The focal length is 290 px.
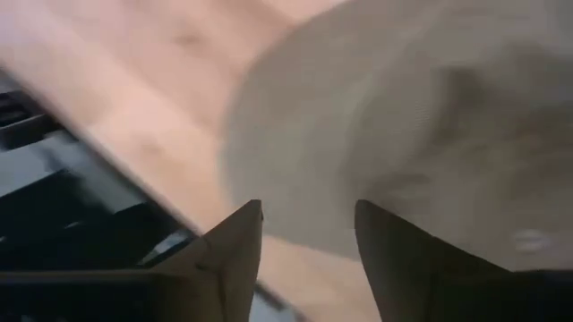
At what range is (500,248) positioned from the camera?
5.40 inches

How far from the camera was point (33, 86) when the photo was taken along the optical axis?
29.6 centimetres

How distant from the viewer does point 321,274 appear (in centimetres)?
22.9

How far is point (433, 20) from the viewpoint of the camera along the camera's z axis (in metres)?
0.123

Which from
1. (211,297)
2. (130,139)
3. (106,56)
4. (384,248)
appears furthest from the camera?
(130,139)

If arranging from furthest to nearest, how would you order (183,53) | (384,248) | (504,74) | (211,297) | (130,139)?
(130,139)
(183,53)
(504,74)
(384,248)
(211,297)

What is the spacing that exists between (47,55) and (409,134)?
1.033ft

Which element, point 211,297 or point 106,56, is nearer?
point 211,297

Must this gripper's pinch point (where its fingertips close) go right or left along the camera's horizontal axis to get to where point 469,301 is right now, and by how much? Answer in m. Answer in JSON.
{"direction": "right", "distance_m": 0.023}

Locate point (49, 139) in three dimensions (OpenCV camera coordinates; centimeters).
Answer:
(-24.4, -2.4, 30.0)

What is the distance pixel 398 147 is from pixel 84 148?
31.1 cm

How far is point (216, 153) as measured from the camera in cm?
22.2

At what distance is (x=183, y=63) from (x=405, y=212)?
0.168m

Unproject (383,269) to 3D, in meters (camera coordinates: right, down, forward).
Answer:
(0.029, 0.031, 0.084)

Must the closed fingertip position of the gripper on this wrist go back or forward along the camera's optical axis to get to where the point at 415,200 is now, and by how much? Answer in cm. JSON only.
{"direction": "forward", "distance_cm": 3.0}

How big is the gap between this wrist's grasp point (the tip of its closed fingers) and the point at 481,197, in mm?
85

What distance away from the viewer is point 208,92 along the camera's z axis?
20.0 centimetres

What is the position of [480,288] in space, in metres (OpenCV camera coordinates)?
(0.034, 0.022, 0.049)

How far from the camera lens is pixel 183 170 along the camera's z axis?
0.816 feet

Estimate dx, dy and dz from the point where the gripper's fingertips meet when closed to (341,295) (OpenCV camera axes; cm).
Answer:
(3.5, 8.7, 12.1)

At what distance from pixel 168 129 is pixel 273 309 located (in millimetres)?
184

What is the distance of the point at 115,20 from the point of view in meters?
0.209

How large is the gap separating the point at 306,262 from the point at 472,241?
0.125 metres

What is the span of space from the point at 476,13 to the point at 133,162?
27.8 centimetres

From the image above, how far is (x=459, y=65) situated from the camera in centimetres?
11.6

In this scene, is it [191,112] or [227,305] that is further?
[191,112]

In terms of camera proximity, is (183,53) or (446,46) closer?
(446,46)
